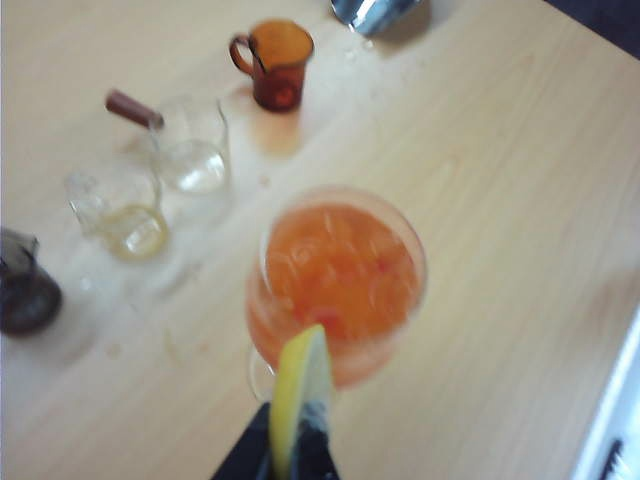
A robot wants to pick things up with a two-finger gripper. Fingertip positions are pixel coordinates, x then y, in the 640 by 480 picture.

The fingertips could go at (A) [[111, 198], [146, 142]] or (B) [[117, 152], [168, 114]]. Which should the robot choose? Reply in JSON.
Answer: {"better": "B", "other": "finger_hits_object"}

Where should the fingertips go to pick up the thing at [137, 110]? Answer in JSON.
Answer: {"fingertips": [[124, 156], [152, 104]]}

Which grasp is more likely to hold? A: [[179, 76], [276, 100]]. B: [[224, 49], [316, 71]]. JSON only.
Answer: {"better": "B", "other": "slips"}

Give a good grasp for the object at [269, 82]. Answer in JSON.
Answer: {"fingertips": [[222, 55], [315, 77]]}

